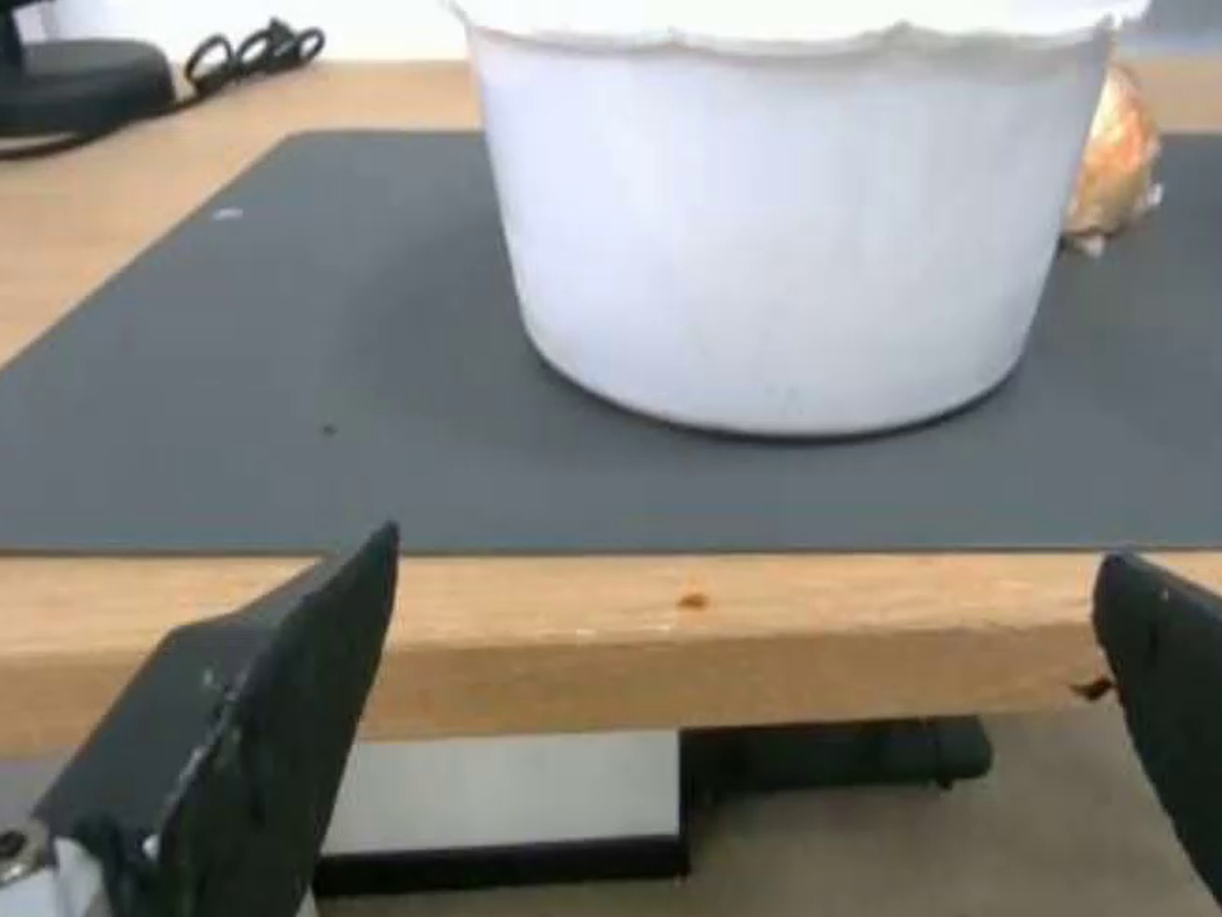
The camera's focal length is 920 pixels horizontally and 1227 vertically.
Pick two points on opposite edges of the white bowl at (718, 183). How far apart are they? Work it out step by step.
True size ≈ 17.1 cm
Edge pixels: (495, 177), (1067, 194)
Size in pixels = √((1067 − 495)² + (194 − 177)²) = 572 px
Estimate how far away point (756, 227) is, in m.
0.24
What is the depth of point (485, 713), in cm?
22.9
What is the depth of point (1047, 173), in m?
0.26
